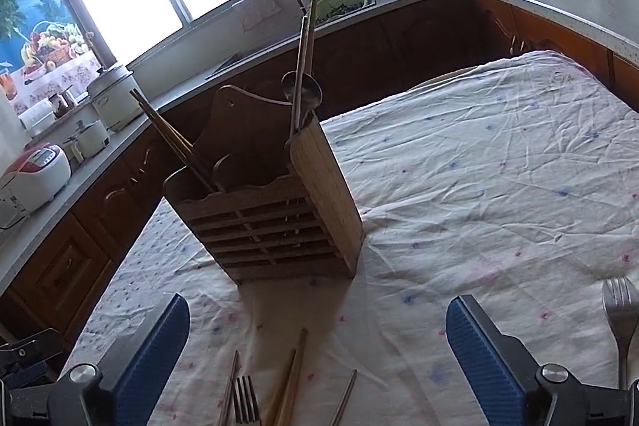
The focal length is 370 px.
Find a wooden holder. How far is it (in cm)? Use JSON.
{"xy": [285, 216], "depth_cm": 30.6}
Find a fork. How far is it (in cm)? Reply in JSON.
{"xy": [620, 297], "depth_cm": 18.1}
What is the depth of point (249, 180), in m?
0.326
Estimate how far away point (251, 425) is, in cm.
24.4
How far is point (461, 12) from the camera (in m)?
1.188
